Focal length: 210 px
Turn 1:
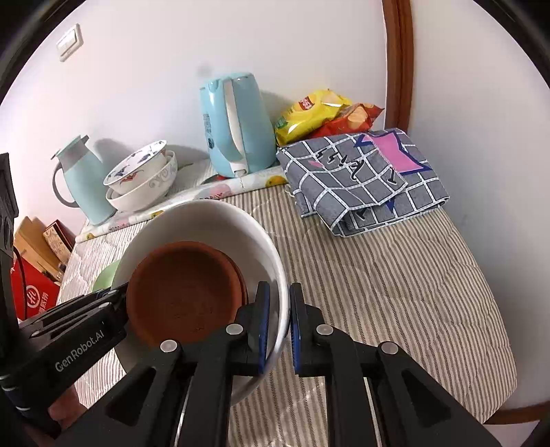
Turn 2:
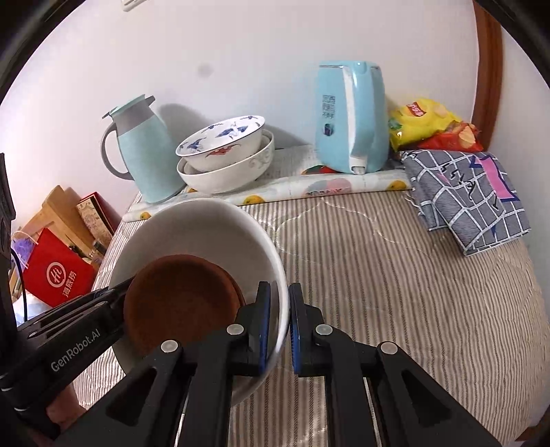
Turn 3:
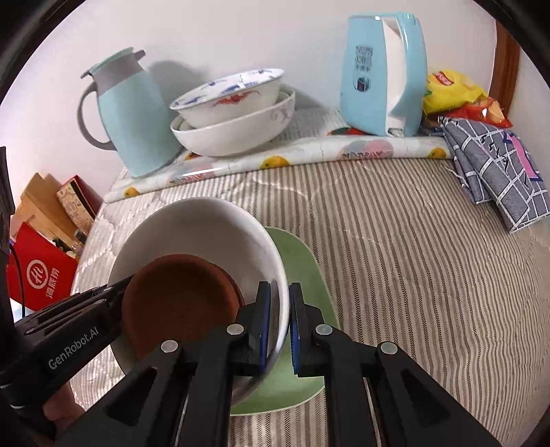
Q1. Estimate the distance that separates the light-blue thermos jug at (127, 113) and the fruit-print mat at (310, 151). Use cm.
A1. approximately 29.0cm

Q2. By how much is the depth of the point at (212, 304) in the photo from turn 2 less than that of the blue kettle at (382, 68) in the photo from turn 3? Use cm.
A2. 7.2cm

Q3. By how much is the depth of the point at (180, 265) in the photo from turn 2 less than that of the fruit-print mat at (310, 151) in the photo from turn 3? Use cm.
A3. 13.2cm

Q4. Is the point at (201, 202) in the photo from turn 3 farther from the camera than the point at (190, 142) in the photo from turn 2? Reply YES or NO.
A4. NO

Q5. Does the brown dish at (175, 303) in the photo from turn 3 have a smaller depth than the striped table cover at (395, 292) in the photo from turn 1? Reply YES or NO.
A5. YES

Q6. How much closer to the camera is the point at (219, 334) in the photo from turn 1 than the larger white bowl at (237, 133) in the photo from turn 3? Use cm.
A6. 15.4cm

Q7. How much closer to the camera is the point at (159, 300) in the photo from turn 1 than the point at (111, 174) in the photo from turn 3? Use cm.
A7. 34.2cm

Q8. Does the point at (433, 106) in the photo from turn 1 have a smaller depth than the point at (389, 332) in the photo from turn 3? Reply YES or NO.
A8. NO

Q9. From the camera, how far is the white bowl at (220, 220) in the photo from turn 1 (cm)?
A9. approximately 12.9cm

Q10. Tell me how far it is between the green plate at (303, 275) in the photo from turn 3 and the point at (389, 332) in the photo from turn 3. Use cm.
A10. approximately 9.4cm

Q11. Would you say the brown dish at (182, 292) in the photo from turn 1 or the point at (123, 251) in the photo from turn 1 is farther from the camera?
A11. the point at (123, 251) in the photo from turn 1

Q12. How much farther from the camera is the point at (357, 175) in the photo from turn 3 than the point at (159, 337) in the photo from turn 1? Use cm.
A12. 14.7cm

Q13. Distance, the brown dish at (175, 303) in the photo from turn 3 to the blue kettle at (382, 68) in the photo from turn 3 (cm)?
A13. approximately 33.7cm

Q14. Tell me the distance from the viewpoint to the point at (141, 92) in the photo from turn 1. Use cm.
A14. approximately 34.1cm

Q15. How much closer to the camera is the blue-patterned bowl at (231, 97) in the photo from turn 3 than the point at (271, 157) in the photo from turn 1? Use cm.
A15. 20.6cm

